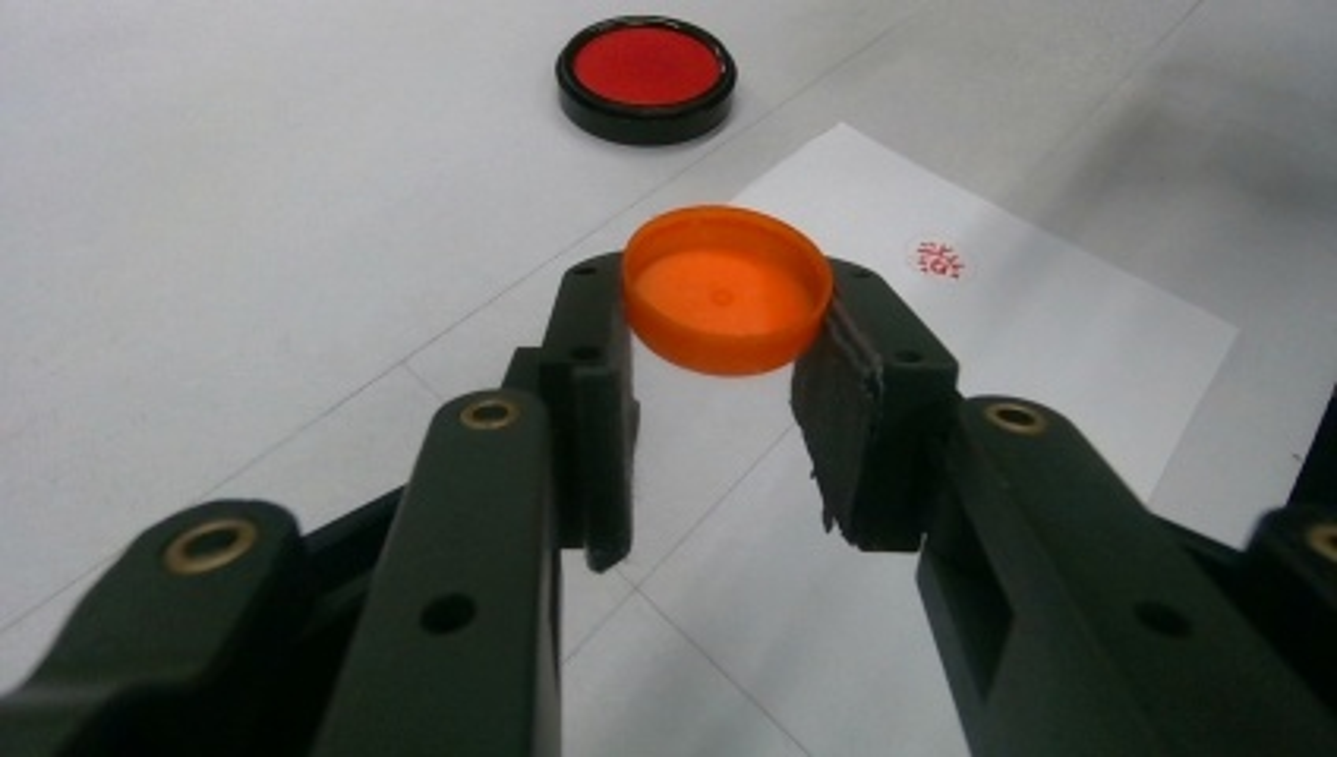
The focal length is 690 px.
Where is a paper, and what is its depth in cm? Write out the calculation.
Pixel: (1064, 335)
Opposite edges: (769, 173), (1191, 414)
Size in pixels = sqrt((1191 - 769)^2 + (414 - 173)^2) = 486 px
Real size ≈ 14.8 cm
Depth = focal length * real size / size in pixels = 690 * 14.8 / 486 = 21.0 cm
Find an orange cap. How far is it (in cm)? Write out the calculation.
Pixel: (726, 275)
Opposite edges: (625, 290), (830, 290)
Size in pixels = 830 - 625 = 205 px
Real size ≈ 3.1 cm
Depth = focal length * real size / size in pixels = 690 * 3.1 / 205 = 10.4 cm
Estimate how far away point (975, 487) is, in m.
0.071
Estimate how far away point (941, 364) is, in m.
0.081
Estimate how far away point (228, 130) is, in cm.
24.4
